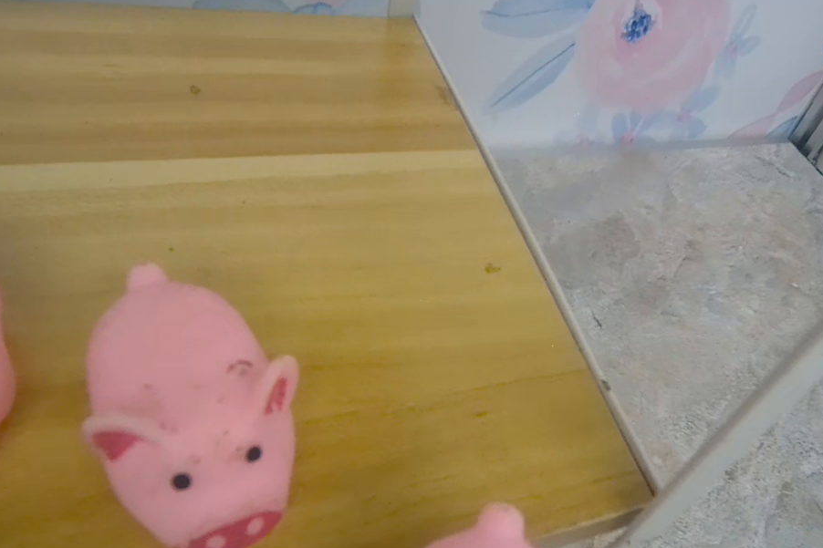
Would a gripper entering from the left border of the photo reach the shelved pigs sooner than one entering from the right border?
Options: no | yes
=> yes
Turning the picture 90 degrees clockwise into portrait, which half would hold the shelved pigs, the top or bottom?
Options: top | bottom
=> top
